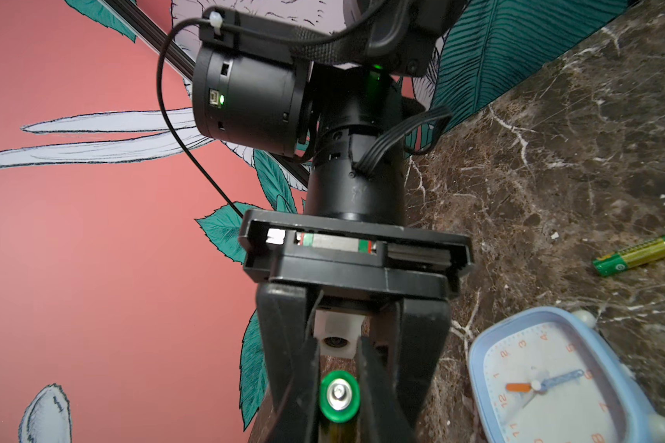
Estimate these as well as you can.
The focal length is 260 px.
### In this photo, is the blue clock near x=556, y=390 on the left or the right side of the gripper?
Right

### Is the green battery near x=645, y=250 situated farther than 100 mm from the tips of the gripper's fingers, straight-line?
Yes

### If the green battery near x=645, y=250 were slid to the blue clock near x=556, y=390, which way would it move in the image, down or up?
Down

